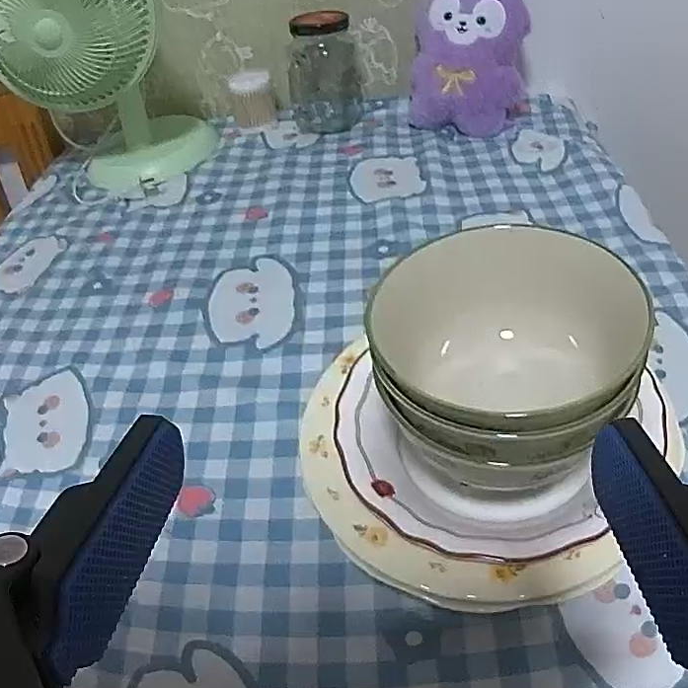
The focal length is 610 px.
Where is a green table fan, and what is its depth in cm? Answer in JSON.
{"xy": [64, 1], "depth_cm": 48.0}
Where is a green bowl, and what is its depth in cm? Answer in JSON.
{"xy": [508, 326], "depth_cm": 28.5}
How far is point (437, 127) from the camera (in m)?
0.70
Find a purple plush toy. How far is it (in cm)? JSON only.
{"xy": [470, 28], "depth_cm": 64.5}
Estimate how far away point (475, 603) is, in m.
0.23
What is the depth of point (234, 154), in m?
0.69
